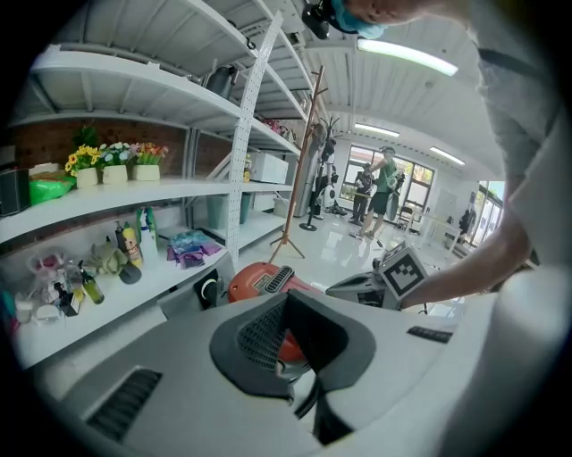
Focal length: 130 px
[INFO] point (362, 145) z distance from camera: 4155 millimetres.
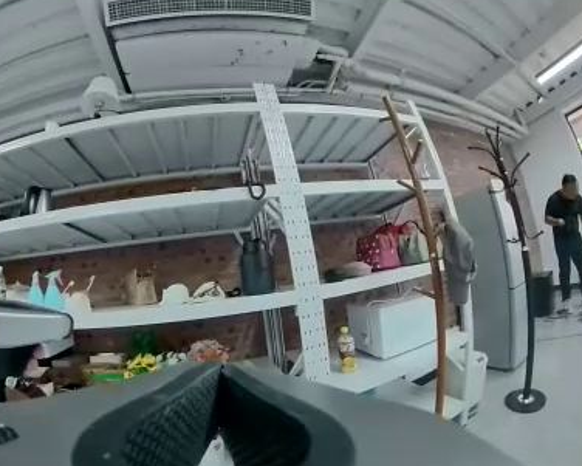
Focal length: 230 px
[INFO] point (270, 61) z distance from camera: 1498 millimetres.
